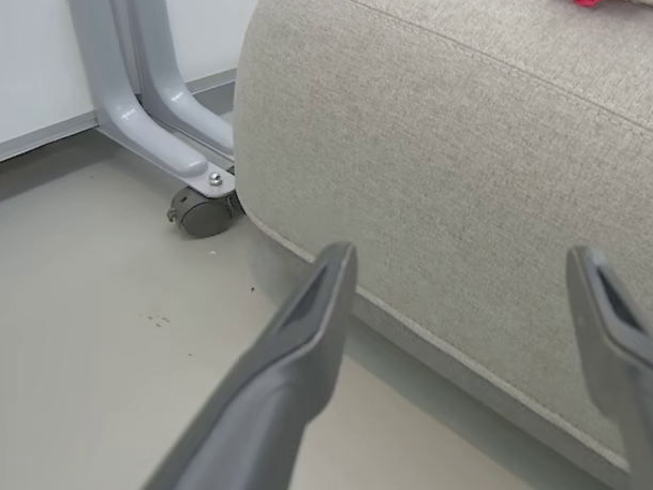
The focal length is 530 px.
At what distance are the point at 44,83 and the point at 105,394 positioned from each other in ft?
1.117

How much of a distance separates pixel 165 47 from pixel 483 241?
52.0 centimetres

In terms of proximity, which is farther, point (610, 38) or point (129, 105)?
point (129, 105)

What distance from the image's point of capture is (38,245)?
62.1 cm

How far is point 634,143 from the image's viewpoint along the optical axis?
0.838ft

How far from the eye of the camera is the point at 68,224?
2.118ft

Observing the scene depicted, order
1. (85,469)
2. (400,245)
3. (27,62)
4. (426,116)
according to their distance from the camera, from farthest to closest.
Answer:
(27,62), (85,469), (400,245), (426,116)

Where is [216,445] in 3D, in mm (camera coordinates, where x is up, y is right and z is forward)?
(-24, -13, 68)

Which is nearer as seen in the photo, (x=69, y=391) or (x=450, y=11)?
(x=450, y=11)

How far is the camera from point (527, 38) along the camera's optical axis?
298 millimetres

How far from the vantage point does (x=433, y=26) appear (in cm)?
32.2

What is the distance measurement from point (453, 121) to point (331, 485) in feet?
1.019

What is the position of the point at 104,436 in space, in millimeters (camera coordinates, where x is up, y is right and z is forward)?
(-155, -175, 470)

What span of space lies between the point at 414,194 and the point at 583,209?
11.2 centimetres

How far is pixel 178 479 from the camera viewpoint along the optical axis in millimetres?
64

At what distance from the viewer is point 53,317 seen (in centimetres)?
55.3

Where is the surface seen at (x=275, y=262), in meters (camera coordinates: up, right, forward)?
(-0.019, -0.054, 0.622)

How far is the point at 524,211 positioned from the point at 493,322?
0.298 ft

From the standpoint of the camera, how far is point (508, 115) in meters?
0.290

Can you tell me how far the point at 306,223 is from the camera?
1.445 feet

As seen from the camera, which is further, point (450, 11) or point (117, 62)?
point (117, 62)

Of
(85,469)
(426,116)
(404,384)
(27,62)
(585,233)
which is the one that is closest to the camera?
(585,233)

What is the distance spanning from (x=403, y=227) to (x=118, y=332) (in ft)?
1.041
